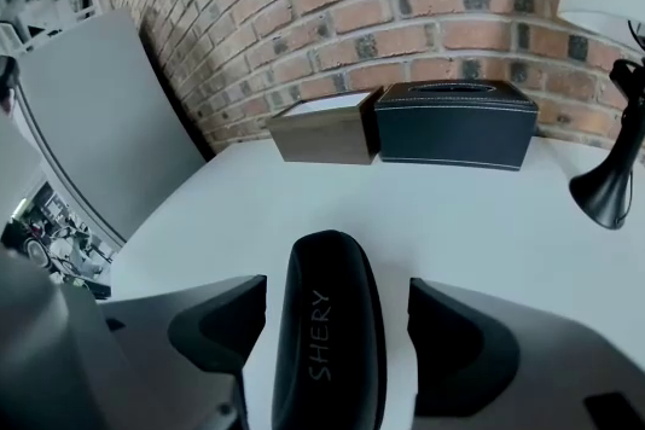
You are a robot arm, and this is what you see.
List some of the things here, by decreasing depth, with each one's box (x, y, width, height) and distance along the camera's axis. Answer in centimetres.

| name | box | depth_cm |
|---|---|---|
| brown wooden box | [267, 88, 115, 76] | 27.2 |
| black leather tissue box | [374, 80, 165, 90] | 18.0 |

